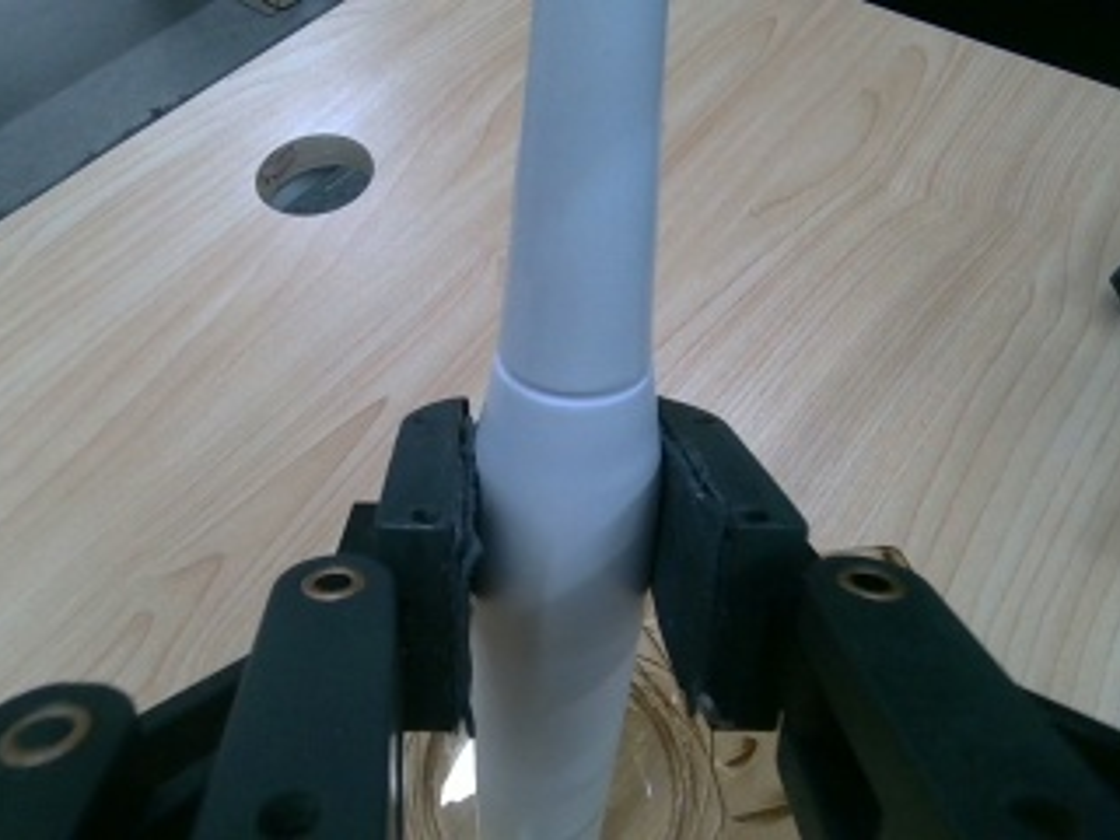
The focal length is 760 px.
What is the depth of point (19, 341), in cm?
27.8
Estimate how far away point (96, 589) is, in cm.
22.7
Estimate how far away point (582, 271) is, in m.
0.080
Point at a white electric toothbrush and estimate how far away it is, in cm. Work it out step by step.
Position in the image: (568, 421)
Opposite edges: (481, 417), (656, 421)
Span in the image = √((656 − 481)² + (421 − 417)²) = 175 px
Physical span ≈ 2.1 cm
Depth = focal length × physical span / span in the image = 760 × 2.1 / 175 = 9.1 cm
